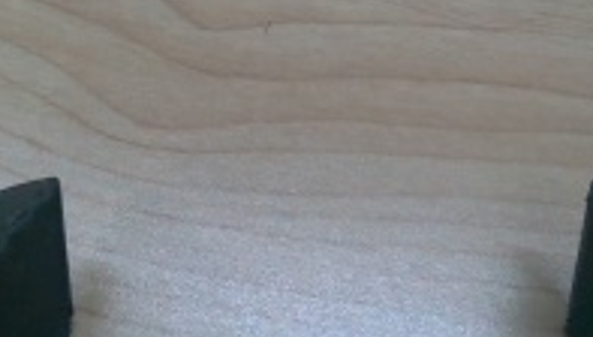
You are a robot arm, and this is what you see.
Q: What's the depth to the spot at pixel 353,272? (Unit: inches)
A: Approximately 4.2 inches.
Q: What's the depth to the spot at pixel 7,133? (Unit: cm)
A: Approximately 11.7 centimeters.
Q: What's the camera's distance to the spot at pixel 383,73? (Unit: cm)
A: Approximately 12.7 centimeters.
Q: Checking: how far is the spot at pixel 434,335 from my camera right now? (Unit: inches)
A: Approximately 4.0 inches.
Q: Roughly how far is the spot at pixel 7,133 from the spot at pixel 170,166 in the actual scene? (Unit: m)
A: Approximately 0.031 meters.
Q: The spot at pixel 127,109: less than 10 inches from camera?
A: Yes.
